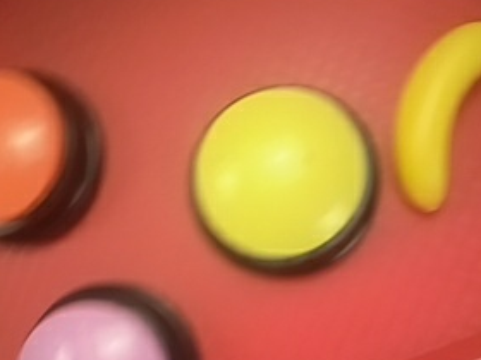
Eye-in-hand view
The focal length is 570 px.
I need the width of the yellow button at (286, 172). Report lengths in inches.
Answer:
About 3.0 inches
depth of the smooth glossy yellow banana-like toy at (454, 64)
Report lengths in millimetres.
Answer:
About 245 millimetres
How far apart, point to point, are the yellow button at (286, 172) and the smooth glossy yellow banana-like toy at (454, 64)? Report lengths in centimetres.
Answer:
About 8.9 centimetres
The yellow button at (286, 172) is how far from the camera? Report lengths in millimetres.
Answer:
About 236 millimetres
